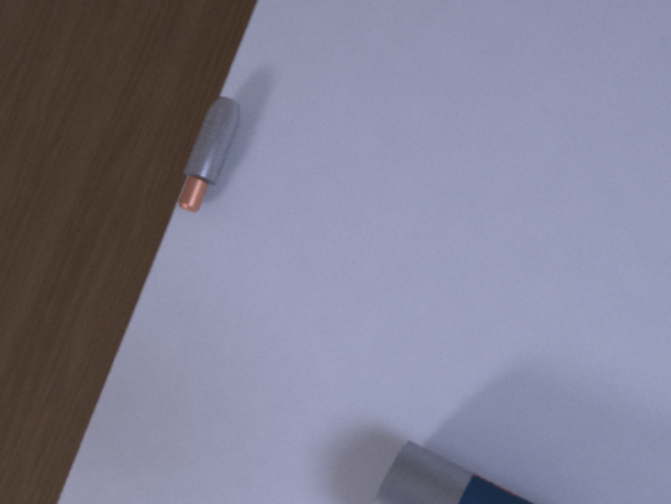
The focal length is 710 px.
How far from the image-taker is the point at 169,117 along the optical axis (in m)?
1.261

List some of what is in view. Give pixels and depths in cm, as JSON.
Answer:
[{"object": "plug", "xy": [209, 151], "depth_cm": 28.5}]

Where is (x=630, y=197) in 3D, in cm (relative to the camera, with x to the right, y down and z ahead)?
(10.2, -1.9, 25.4)

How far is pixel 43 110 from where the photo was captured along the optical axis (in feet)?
4.384

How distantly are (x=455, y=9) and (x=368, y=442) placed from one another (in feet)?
0.563

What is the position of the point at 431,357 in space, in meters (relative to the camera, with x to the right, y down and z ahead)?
(0.035, 0.038, 0.258)

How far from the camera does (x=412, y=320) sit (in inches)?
10.33

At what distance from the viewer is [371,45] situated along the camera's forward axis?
293mm

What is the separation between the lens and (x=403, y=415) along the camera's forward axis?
0.255 metres

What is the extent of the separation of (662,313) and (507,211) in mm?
62

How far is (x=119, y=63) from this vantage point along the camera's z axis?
131.7cm

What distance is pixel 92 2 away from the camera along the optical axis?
4.482 feet

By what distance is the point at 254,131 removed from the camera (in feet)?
0.975

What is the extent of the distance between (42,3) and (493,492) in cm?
145.6
